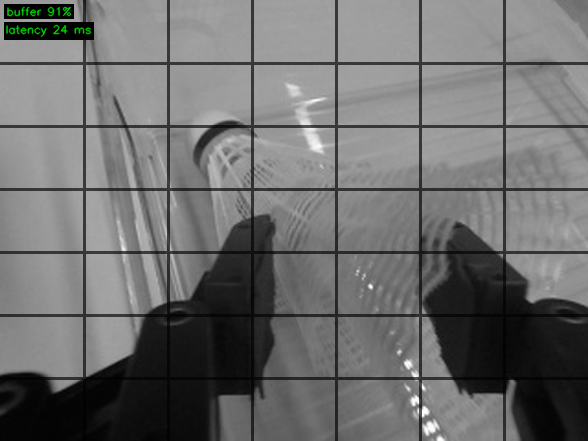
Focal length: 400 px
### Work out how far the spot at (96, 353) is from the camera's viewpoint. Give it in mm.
143

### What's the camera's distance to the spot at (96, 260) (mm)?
158

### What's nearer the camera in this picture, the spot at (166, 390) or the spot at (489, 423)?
spot at (166, 390)

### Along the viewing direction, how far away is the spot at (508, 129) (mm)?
216

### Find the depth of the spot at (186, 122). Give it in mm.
192

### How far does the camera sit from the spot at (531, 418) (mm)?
62

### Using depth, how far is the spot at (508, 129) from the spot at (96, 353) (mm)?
224

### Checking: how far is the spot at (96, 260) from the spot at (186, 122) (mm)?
75

